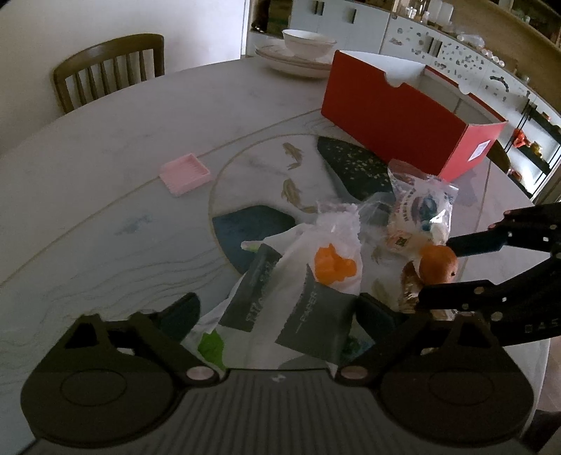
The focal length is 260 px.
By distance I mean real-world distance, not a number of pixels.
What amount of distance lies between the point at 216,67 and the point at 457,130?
0.482 meters

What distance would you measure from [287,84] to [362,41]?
1927mm

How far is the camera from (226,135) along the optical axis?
309mm

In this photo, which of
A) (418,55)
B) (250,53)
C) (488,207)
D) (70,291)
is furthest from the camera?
(250,53)

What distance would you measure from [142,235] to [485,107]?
0.582 meters

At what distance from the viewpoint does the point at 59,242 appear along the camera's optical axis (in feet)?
0.620

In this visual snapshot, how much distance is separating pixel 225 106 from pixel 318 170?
7.42 inches

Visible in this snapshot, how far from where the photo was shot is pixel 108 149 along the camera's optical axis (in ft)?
0.891

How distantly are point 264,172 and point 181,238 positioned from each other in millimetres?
115

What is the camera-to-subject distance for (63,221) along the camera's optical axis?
0.203m

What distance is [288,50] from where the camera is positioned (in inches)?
18.12

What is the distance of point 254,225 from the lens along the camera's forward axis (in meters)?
0.231

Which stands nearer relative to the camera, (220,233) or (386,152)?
(220,233)

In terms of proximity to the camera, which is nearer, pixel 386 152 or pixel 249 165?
pixel 249 165

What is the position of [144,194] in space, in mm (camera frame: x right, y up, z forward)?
(-132, 45, 236)

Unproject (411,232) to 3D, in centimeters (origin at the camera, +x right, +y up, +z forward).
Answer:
(11.3, 0.6, 20.9)

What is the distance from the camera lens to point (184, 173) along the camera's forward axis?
0.259m

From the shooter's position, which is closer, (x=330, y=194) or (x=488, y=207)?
(x=330, y=194)

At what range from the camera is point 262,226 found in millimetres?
232

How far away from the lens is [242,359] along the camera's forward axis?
0.382ft

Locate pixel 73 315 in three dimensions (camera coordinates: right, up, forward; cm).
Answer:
(-16.1, -5.9, 15.6)

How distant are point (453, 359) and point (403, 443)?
35 mm

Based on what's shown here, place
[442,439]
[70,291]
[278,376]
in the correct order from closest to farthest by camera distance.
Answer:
[442,439] → [278,376] → [70,291]
